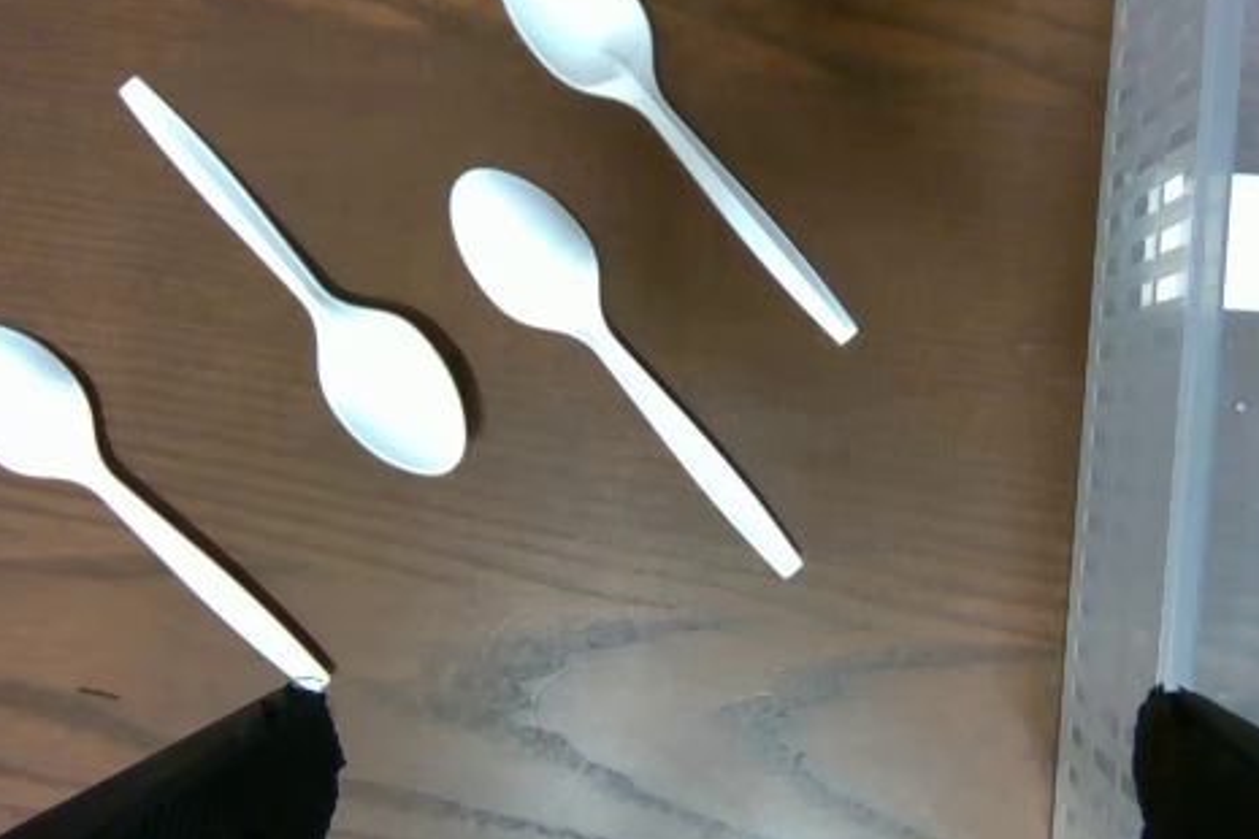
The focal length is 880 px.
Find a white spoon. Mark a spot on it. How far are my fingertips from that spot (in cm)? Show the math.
Where the fingertips would meet: at (718, 737), depth ~ 9.5 cm
White spoon: at (391, 396), depth ~ 28.5 cm
Ahead = object depth - fingertip depth = 28.5 - 9.5 = 19.0 cm
Right of the fingertips ~ -10.8 cm
Down from the fingertips ~ -4.3 cm
Distance = sqrt(ahead**2 + right**2 + down**2) = sqrt(19.0**2 + (-10.8)**2 + (-4.3)**2) = 22.3 cm
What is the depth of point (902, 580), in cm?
29.0
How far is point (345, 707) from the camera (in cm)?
28.7
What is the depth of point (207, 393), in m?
0.286
